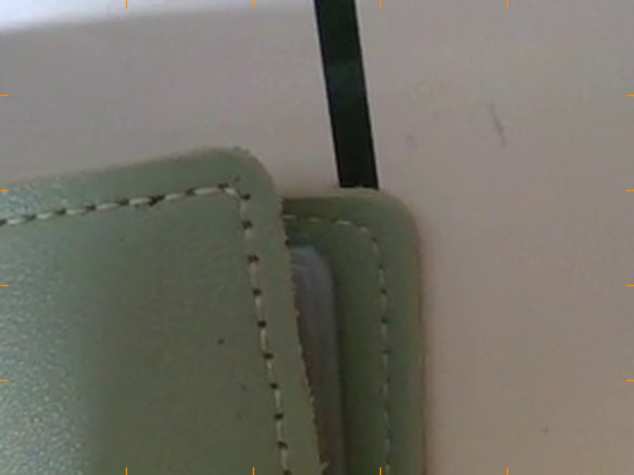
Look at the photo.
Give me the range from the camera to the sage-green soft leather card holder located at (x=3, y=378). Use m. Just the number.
0.087
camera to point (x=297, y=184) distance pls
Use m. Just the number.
0.090
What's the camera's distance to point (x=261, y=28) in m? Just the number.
0.088
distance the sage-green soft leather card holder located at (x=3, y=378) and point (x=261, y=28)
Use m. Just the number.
0.043
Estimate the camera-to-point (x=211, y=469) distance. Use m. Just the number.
0.085
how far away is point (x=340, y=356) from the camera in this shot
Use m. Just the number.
0.088
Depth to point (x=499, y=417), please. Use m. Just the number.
0.088
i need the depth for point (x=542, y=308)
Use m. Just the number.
0.084
